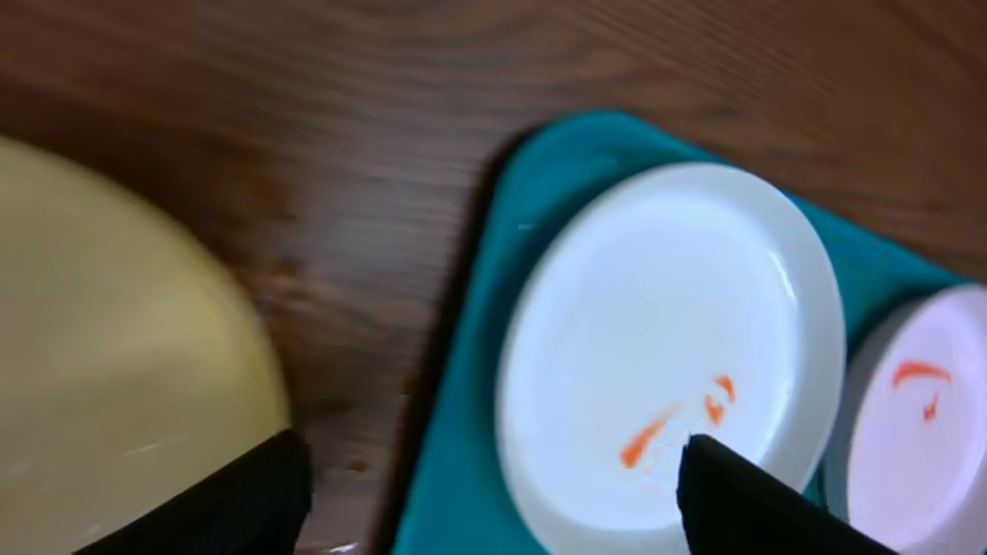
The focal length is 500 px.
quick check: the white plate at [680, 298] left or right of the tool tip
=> Pretty sure it's right.
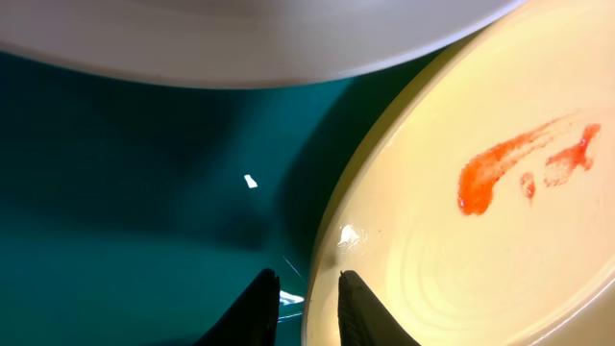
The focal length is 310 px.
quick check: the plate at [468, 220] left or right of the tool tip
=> Pretty sure it's right.
